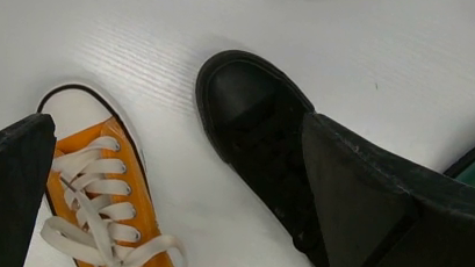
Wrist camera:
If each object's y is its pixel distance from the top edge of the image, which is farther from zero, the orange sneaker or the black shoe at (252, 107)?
The orange sneaker.
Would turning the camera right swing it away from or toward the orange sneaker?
Away from.
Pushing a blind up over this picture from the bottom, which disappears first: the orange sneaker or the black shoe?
The orange sneaker.
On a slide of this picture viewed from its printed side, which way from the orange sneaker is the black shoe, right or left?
Right.
